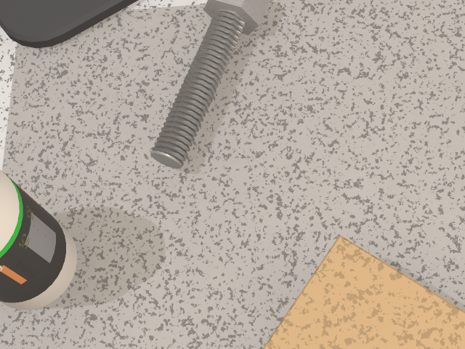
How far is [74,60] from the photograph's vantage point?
419mm

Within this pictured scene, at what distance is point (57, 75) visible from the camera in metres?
0.418

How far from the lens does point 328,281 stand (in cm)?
31.9

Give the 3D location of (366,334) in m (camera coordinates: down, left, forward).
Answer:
(0.058, -0.049, 0.310)

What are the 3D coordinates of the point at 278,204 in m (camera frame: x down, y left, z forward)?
(0.013, -0.020, 0.376)

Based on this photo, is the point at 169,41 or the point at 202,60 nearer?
the point at 202,60

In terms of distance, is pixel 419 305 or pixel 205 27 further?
pixel 205 27

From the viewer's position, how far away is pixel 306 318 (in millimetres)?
315

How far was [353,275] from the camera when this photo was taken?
318 millimetres

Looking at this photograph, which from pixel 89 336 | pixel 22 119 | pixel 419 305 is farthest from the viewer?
pixel 22 119

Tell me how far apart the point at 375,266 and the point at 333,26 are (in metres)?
0.135

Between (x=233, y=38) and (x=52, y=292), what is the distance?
140mm

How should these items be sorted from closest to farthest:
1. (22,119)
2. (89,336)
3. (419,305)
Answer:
(419,305) < (89,336) < (22,119)

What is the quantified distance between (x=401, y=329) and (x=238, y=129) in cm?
12.8

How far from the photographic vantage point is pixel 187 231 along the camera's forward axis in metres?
0.378

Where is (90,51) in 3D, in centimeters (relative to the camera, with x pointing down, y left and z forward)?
(-6.1, 7.0, 42.0)

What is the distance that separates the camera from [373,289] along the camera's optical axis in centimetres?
31.5

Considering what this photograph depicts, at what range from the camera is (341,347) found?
1.015 feet

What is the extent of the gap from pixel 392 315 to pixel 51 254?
14.1 centimetres

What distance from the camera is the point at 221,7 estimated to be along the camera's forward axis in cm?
39.4

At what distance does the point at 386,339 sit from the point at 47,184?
177 millimetres

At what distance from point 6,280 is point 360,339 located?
5.47 inches
